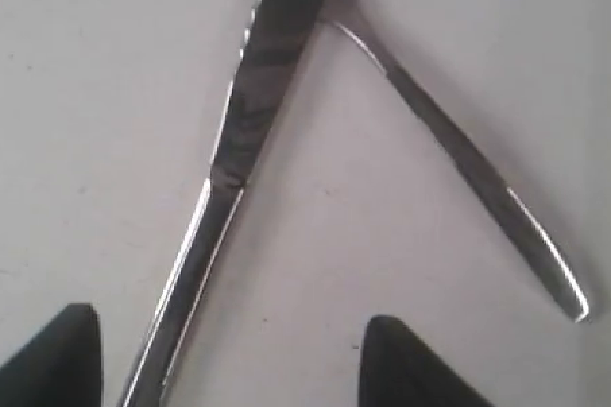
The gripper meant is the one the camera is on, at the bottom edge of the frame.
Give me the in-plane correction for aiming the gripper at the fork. right: 2.9 centimetres and up: 6.0 centimetres
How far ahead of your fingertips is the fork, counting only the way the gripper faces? 8.2 centimetres
